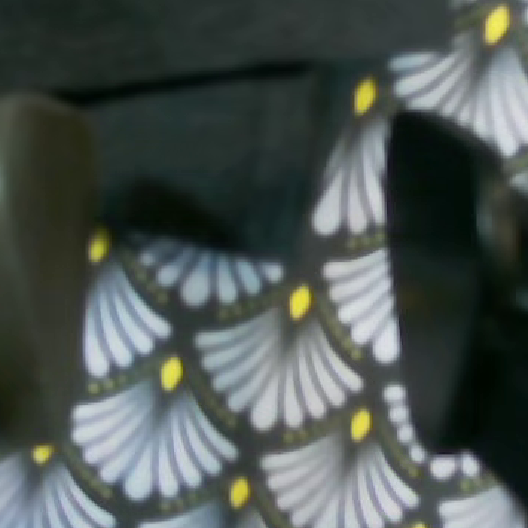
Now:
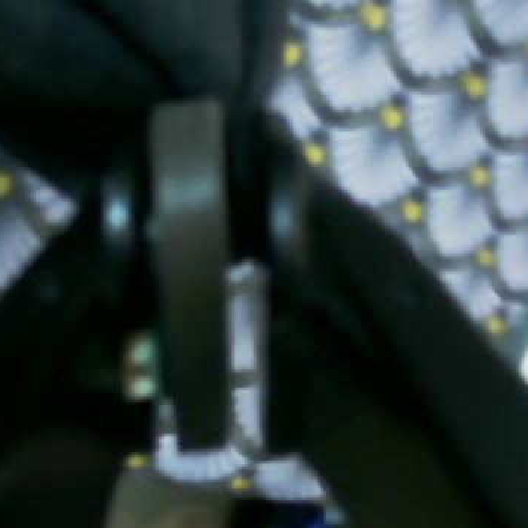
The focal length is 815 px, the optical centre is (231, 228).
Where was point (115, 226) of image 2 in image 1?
on the gripper
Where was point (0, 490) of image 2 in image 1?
on the gripper
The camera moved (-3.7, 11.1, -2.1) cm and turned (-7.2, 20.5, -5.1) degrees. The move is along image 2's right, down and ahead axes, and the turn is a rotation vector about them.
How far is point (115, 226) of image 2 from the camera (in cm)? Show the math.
In image 1: it moves with the camera, so can't triangulate
Estimated depth: about 9.4 cm
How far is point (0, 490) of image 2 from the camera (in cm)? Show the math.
In image 1: it moves with the camera, so can't triangulate
Estimated depth: about 6.0 cm
